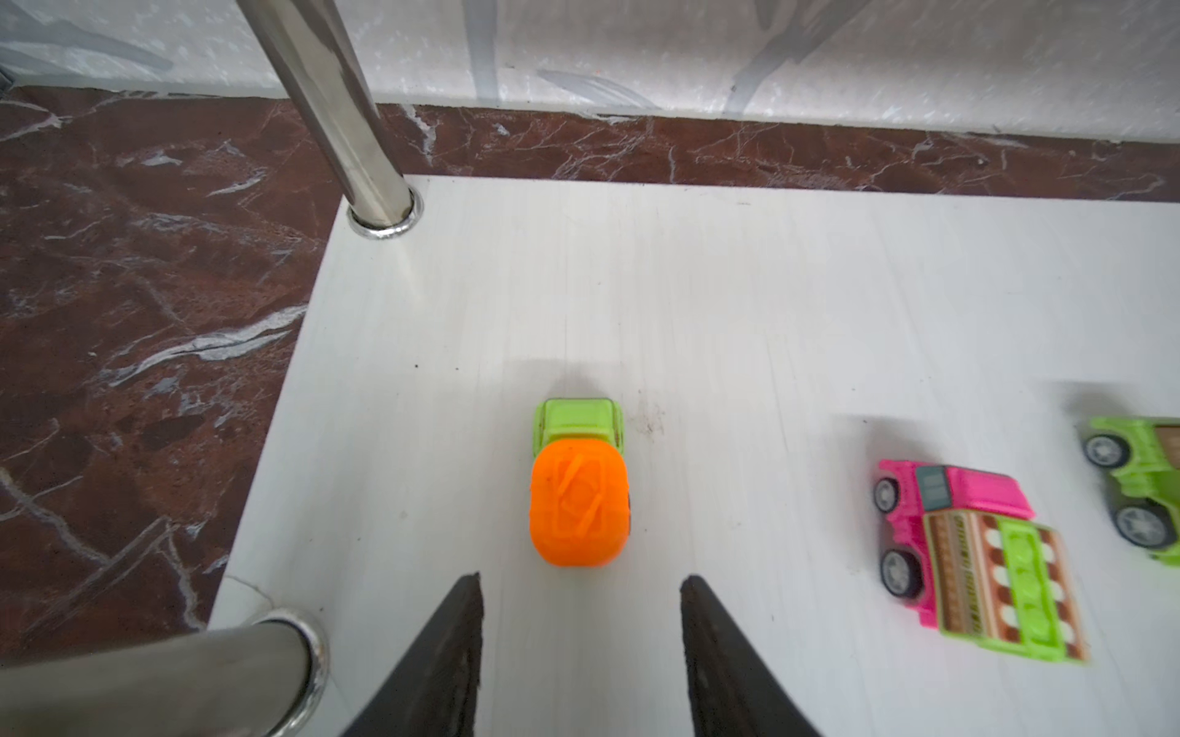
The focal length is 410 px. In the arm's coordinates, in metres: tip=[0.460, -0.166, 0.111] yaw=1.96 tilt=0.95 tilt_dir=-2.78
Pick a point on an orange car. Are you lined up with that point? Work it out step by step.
Orange car: pixel (579, 511)
Where the gripper would land, going straight down: (579, 605)
Offset right in the image: about -0.001 m
Offset up in the image: about 0.019 m
Image right, in the arm's axes = (cos(yaw), sin(yaw)) = (cos(1.96), sin(1.96)) = (-0.379, 0.925)
Image up, in the arm's axes = (-sin(yaw), cos(yaw)) = (-0.925, -0.379)
Move = offset right * image right + offset up * image up = -0.001 * (-0.379, 0.925) + 0.019 * (-0.925, -0.379) = (-0.017, -0.008) m
Target = tip + move = (0.460, -0.166) + (-0.017, -0.008) = (0.443, -0.174) m
Length of the move = sqrt((-0.017)^2 + (-0.008)^2) = 0.019 m
Lined up (within 0.02 m)? 0.019 < 0.02, so yes
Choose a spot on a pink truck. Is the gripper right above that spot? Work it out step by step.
Pink truck: pixel (957, 548)
Where the gripper would land, going straight down: (579, 605)
Offset right in the image: about 0.098 m
Offset up in the image: about 0.012 m
Image right, in the arm's axes = (cos(yaw), sin(yaw)) = (cos(1.96), sin(1.96)) = (-0.379, 0.925)
Image up, in the arm's axes = (-sin(yaw), cos(yaw)) = (-0.925, -0.379)
Move = offset right * image right + offset up * image up = 0.098 * (-0.379, 0.925) + 0.012 * (-0.925, -0.379) = (-0.048, 0.086) m
Target = tip + move = (0.460, -0.166) + (-0.048, 0.086) = (0.412, -0.080) m
Length of the move = sqrt((-0.048)^2 + 0.086^2) = 0.098 m
Lined up (within 0.02 m)? 0.098 >= 0.02, so no
